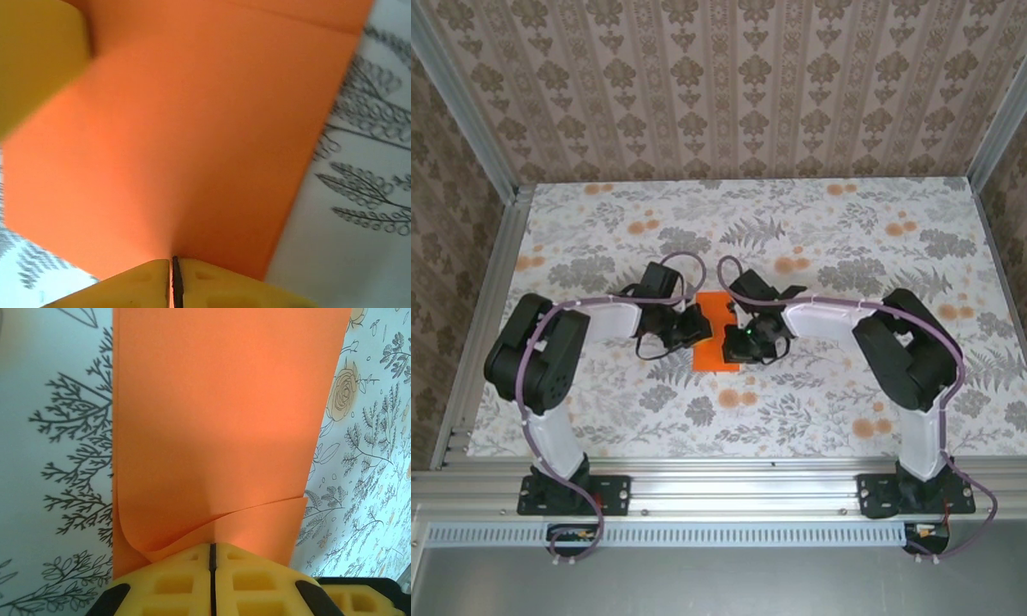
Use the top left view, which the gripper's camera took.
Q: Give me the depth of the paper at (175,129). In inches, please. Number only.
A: 3
